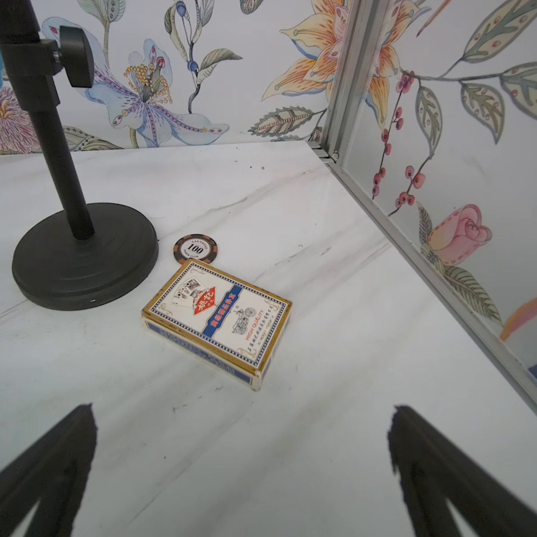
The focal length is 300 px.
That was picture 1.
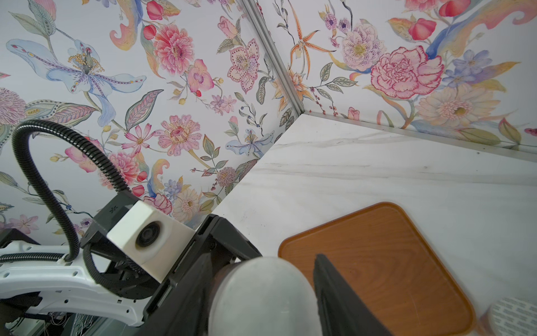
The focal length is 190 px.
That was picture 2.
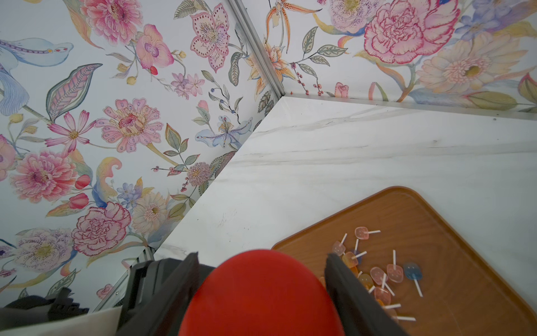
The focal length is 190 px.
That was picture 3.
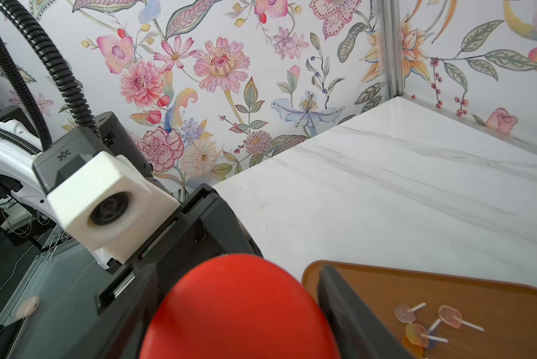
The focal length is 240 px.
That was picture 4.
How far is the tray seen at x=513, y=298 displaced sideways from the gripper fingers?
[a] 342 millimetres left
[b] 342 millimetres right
[b] 342 millimetres right

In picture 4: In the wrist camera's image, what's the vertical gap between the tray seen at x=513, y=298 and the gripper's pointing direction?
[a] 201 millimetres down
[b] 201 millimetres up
[a] 201 millimetres down

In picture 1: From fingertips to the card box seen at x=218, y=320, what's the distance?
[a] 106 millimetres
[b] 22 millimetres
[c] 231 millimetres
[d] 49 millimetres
[a] 106 millimetres

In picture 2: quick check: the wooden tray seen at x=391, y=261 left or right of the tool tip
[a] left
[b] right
[b] right

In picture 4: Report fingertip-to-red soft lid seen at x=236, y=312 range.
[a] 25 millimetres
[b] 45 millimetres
[a] 25 millimetres

